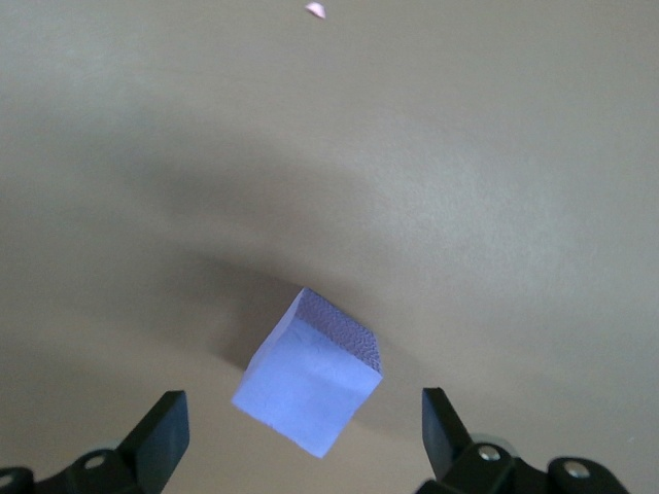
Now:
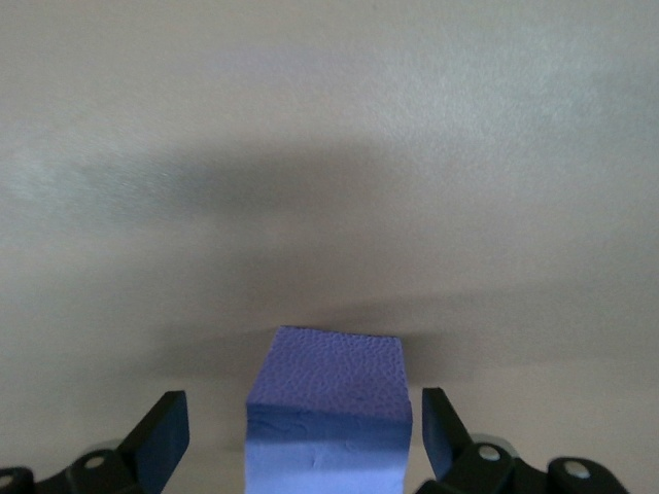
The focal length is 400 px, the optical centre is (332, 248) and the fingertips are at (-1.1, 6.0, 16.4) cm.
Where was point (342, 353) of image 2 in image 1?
[342, 326]
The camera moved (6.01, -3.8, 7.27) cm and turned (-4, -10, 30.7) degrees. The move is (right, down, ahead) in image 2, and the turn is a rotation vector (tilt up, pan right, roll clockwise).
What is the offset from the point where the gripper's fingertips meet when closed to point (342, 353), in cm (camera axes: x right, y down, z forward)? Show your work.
Match in image 1: (342, 326)
Lens distortion: small
With the camera's turn undone = (342, 326) rotated by (4, 10, -30.7) degrees = (441, 266)
Disparity in x = 441 − 342 = 99 px
Pixels from centre = 441 − 332 = 109 px
Depth = (focal length × move right − pixels from centre × move ahead) / disparity = (400 × 6.01 − 109 × 7.27) / 99 = (2404 − 792.43) / 99 = 1611.57 / 99 = 16.3 cm
Right of the camera = (x − centre x) × depth / focal length = (342 − 332) × 16.3 / 400 = 0.4 cm
Down from the camera = (y − centre y) × depth / focal length = (353 − 248) × 16.3 / 400 = 4.3 cm
From the fingertips = (right, down, depth) − fingertips = (0.4, 4.3, 16.3) − (-1.1, 6.0, 16.4) = (1.5, -1.7, -0.1) cm
Between the fingers? maybe
